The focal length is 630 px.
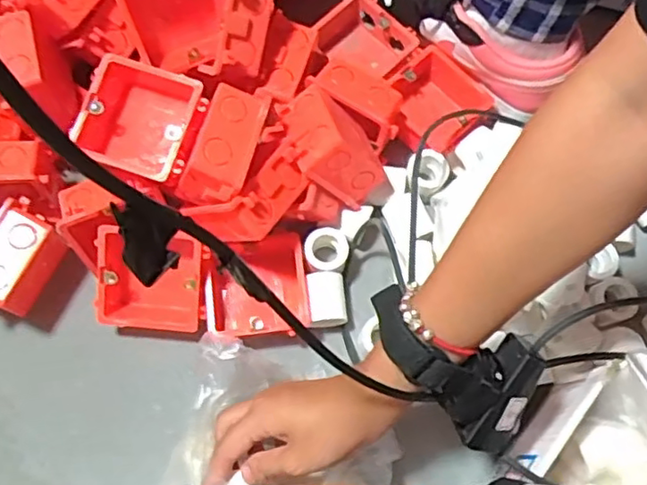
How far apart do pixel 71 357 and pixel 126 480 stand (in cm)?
11.1

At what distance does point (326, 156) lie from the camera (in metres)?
0.48

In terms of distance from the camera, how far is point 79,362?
0.53 metres

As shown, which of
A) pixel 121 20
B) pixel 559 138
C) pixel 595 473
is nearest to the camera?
pixel 559 138

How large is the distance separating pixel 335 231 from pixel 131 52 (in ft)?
0.72

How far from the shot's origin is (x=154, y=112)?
50.7 cm

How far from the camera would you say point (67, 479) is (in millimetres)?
496

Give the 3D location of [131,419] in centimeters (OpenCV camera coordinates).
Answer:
(-15.6, 14.3, 51.2)

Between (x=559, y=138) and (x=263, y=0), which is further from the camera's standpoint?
(x=263, y=0)

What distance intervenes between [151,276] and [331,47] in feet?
1.54

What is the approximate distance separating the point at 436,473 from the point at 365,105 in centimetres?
30.7

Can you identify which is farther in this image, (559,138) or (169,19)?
(169,19)

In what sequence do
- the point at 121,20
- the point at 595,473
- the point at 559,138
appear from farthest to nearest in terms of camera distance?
the point at 121,20, the point at 595,473, the point at 559,138

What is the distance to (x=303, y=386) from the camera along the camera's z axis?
42.1 cm

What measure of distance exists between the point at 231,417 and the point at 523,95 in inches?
14.27

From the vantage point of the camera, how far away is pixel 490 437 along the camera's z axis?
380 millimetres

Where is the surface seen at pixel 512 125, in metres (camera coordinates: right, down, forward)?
(0.172, -0.106, 0.572)

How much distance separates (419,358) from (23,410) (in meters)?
0.34

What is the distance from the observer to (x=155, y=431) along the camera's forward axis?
0.51 m

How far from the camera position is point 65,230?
48.4 centimetres

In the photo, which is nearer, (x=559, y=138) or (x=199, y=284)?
(x=559, y=138)

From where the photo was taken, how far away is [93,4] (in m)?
0.48

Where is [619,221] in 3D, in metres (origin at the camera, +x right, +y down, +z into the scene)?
(0.146, -0.010, 0.309)
